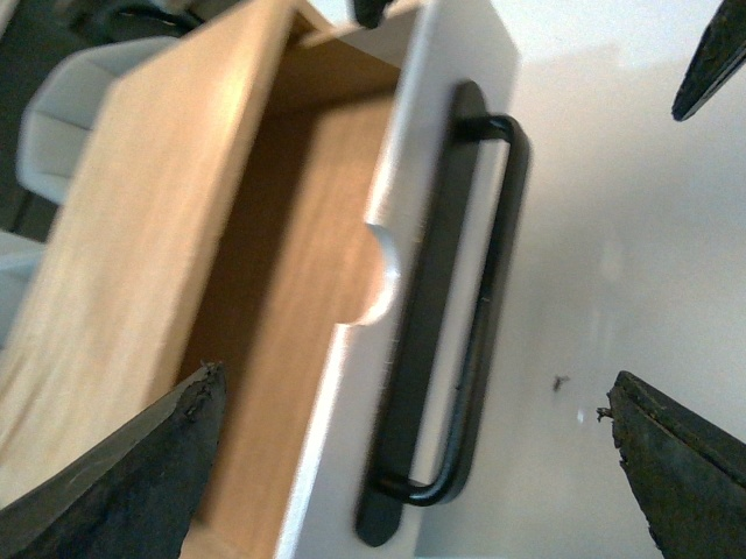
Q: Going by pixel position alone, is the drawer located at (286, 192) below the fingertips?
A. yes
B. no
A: B.
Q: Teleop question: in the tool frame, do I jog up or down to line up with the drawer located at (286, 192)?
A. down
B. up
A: A.
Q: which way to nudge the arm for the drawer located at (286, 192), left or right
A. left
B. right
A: A.
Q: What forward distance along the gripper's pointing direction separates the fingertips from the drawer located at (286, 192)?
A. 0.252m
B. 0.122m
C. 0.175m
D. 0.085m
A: A.
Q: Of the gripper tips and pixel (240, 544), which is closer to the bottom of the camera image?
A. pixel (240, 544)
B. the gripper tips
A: A.
